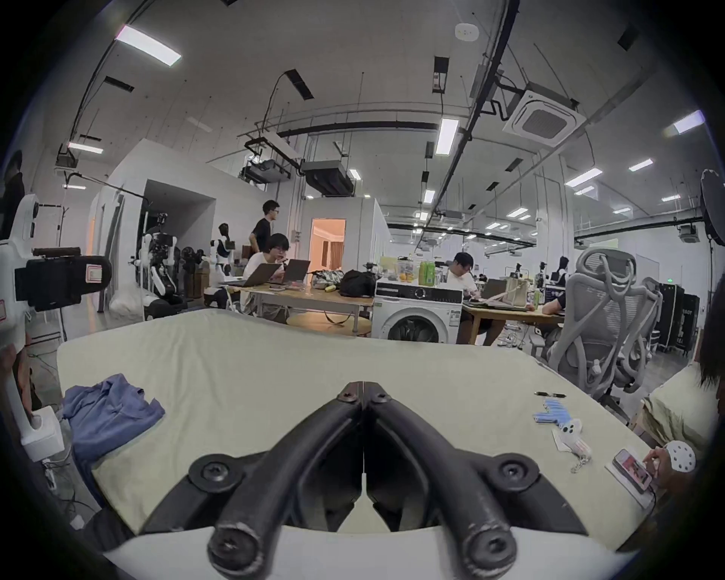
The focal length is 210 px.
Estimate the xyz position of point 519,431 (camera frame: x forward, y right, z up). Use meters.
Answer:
(0.361, 0.387, -0.348)

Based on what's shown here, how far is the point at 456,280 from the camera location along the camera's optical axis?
213.8 cm

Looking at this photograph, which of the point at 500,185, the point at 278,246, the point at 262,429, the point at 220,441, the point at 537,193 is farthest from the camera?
the point at 500,185

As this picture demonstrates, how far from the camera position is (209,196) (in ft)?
12.656

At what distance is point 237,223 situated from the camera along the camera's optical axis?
4.825 meters

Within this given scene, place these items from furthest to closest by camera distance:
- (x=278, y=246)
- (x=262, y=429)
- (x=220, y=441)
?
(x=278, y=246) > (x=262, y=429) > (x=220, y=441)

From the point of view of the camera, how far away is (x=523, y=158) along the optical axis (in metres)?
4.911

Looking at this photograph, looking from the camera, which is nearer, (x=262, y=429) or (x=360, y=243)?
(x=262, y=429)

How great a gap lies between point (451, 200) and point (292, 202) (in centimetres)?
622.7

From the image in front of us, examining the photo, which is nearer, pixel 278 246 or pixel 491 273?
pixel 278 246

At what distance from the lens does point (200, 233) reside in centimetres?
412.6

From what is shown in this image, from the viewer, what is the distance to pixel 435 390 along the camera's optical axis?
0.597 m

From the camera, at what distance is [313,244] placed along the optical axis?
269.00 inches

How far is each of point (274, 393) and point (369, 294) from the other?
38.79 inches

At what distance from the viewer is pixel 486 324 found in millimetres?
1954

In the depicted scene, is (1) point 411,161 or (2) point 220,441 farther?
(1) point 411,161

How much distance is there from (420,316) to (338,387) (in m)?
0.906

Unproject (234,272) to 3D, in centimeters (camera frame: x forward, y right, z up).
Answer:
(373.0, -251.6, 36.0)

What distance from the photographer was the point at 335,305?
1.370 metres

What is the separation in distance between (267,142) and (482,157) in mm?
6655

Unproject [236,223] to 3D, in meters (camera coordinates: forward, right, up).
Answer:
(4.805, -3.264, 1.744)

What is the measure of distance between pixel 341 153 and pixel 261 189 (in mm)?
3028

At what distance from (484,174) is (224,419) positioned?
948.0 cm
